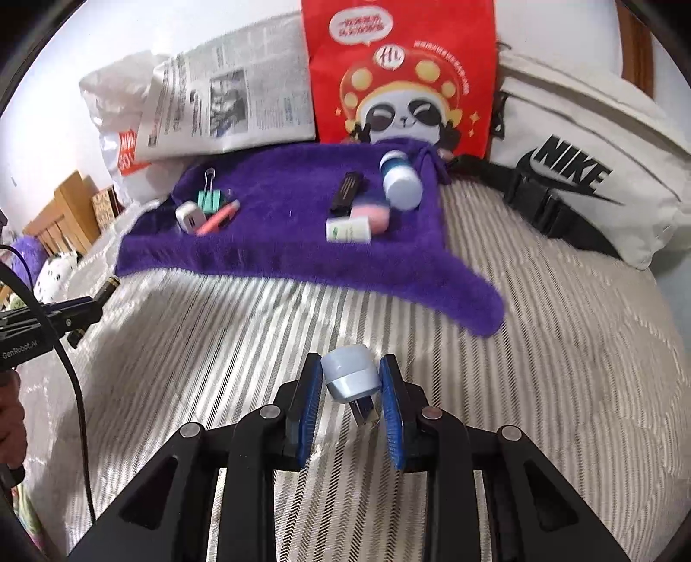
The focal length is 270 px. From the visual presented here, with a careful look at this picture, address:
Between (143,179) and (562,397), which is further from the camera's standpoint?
(143,179)

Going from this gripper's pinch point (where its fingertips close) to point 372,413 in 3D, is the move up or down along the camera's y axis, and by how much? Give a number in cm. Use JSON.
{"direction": "down", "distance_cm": 2.2}

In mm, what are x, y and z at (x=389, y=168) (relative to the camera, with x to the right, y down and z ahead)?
(38, -125, 241)

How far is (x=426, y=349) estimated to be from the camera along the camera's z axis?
15.3 cm

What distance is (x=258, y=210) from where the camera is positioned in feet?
0.881

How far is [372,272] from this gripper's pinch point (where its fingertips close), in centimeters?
6.7

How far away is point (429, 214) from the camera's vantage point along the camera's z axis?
0.606 feet

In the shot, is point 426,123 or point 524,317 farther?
point 426,123

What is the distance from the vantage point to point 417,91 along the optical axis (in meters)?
0.240

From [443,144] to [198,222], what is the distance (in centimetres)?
31.2

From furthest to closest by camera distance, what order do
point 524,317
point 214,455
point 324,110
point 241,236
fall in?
point 324,110 → point 241,236 → point 524,317 → point 214,455

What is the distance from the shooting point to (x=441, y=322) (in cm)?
16.3

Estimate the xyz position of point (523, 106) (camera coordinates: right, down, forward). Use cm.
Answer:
(20.2, -22.0, 20.2)

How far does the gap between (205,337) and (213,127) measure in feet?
1.015

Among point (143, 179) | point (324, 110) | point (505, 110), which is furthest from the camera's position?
point (143, 179)

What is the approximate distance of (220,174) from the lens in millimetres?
336

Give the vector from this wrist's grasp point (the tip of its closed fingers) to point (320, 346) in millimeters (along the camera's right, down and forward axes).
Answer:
(-20, -5, 32)

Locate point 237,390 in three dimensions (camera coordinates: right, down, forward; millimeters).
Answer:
(-69, 58, 144)

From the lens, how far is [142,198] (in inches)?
14.10

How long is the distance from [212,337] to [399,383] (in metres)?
0.140

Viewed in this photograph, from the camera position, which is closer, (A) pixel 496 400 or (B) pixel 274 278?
(A) pixel 496 400

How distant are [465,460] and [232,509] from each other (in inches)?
2.31

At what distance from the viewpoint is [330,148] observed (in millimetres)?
305

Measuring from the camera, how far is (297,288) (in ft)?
0.636

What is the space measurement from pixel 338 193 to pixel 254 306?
0.463ft

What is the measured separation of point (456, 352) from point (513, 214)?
19.5 centimetres

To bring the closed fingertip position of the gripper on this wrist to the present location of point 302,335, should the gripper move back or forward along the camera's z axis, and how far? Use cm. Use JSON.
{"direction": "forward", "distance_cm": 3.8}
